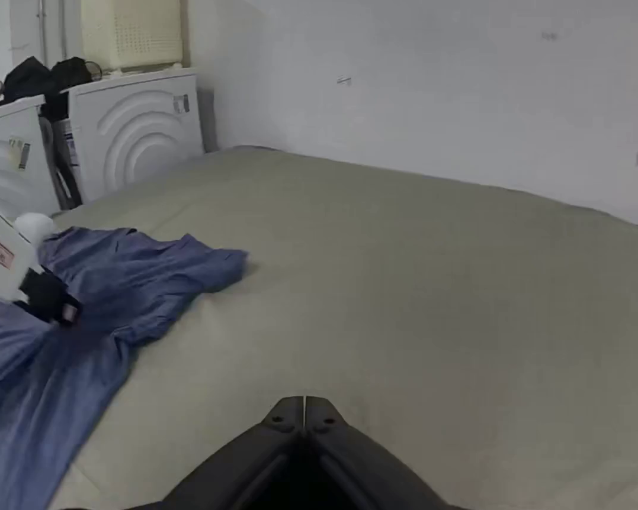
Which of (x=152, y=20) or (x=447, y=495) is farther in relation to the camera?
(x=152, y=20)

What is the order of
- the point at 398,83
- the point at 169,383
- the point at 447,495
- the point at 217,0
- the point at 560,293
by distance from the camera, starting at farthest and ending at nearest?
the point at 217,0, the point at 398,83, the point at 560,293, the point at 169,383, the point at 447,495

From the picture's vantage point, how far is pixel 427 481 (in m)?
0.217

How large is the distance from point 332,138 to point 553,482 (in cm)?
112.3

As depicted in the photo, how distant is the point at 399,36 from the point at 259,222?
29.19 inches

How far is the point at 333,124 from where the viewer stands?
111.1 centimetres

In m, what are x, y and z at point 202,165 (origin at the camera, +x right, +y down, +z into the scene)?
(-0.371, -0.285, 1.010)

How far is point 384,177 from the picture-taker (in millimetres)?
904

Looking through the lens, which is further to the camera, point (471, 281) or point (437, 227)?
point (437, 227)

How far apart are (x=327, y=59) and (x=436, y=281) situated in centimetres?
90.4

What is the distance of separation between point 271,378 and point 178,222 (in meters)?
0.434

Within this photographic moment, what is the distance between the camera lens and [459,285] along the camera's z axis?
439mm

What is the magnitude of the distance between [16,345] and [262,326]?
0.321m

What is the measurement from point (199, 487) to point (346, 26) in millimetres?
1176

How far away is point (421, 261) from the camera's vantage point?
0.495 metres

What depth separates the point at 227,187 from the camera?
31.92 inches

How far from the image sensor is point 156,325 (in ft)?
1.171

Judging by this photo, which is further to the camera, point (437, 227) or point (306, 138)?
point (306, 138)

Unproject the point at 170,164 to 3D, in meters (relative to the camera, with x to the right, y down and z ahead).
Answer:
(-0.557, -0.342, 1.163)

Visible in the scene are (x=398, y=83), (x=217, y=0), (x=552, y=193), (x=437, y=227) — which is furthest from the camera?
(x=217, y=0)

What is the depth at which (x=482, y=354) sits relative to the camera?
0.328 meters

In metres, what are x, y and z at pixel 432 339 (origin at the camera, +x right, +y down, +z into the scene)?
(0.125, 0.094, 0.352)

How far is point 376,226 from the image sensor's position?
1.982ft
